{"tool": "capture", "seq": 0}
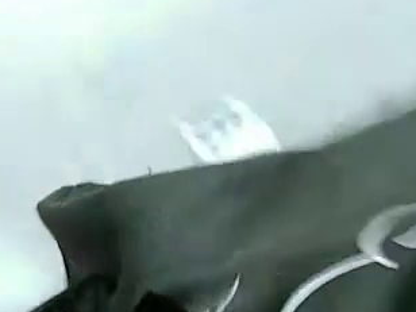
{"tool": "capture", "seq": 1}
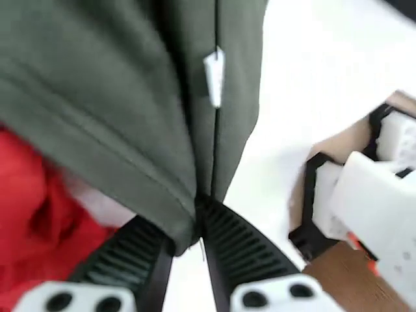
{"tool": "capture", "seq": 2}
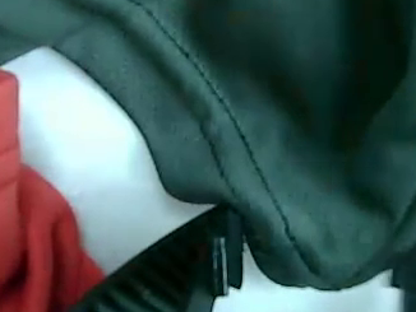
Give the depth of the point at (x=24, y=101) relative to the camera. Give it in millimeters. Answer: roughly 138 millimeters
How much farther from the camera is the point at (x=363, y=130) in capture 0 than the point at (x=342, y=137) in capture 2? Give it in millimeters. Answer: 140 millimeters
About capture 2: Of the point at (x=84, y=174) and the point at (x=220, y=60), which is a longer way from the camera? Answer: the point at (x=84, y=174)
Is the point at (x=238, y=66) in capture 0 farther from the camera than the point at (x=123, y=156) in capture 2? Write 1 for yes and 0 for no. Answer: 1
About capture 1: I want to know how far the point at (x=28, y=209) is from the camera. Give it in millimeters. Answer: roughly 121 millimeters
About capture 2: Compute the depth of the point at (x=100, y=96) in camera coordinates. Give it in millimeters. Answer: roughly 134 millimeters
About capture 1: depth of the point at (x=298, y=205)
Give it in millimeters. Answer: roughly 224 millimeters
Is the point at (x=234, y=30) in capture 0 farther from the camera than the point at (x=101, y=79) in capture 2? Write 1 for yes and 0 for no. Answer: 1
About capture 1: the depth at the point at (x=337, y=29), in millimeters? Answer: roughly 168 millimeters
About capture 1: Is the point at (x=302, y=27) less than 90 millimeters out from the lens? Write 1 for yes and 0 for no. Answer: 0
